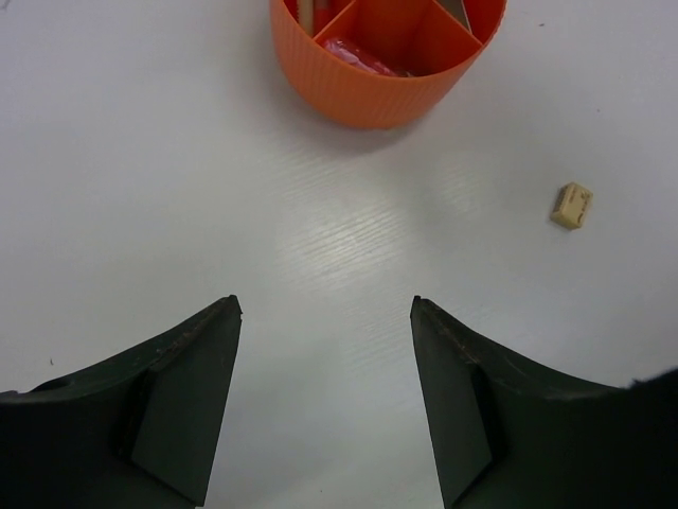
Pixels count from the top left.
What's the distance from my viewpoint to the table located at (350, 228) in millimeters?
318
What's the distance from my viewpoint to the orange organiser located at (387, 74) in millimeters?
263
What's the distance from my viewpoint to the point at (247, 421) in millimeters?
289
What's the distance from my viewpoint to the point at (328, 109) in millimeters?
298
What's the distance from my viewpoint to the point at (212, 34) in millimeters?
322
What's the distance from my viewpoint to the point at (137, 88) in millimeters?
307
